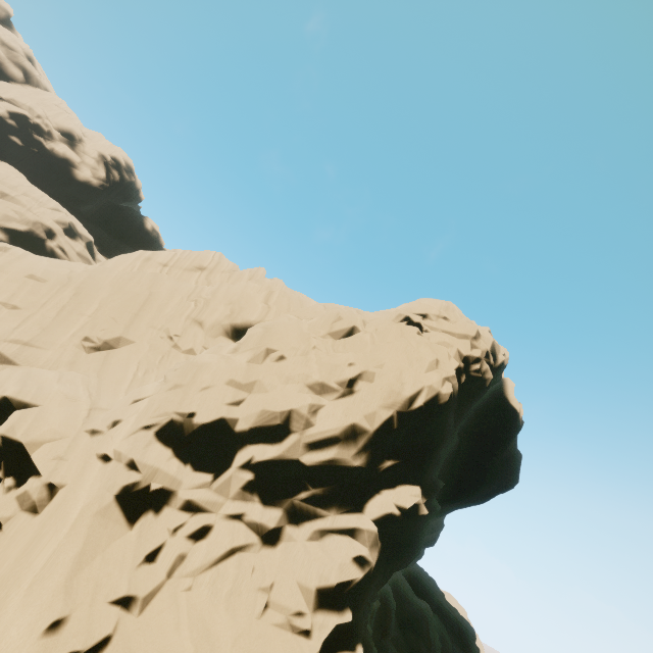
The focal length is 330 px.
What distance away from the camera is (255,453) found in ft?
38.4

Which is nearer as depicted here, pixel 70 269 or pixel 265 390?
pixel 265 390

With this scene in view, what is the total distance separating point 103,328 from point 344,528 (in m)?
17.1

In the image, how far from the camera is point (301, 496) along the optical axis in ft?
38.2

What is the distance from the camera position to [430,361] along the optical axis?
541 inches

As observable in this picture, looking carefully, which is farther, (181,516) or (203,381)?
(203,381)

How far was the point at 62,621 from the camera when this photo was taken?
812 centimetres

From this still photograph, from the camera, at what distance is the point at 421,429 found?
12758 mm

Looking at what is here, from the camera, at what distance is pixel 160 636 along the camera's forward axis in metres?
8.80

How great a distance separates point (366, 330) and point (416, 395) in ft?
15.9

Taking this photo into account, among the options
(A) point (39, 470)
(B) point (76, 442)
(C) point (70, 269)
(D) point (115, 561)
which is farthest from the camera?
(C) point (70, 269)

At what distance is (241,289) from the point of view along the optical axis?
24.2m

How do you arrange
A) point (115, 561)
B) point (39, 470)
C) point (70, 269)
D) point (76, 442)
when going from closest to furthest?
point (115, 561), point (39, 470), point (76, 442), point (70, 269)

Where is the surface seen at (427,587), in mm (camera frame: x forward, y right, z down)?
(36562, 11254, 29193)

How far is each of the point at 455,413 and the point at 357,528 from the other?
22.6ft

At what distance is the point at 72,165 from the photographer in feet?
232

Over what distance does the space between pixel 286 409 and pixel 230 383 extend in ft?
8.71

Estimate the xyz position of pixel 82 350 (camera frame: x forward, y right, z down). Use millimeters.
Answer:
(17734, -13273, 1302)

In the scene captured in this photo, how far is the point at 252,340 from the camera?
49.4ft

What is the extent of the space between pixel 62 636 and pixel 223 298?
18.4 metres

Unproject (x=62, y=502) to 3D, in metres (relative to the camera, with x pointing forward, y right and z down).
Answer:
(10.00, -8.08, 5.39)

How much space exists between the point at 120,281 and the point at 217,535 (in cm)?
2031

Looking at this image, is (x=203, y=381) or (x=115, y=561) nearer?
(x=115, y=561)
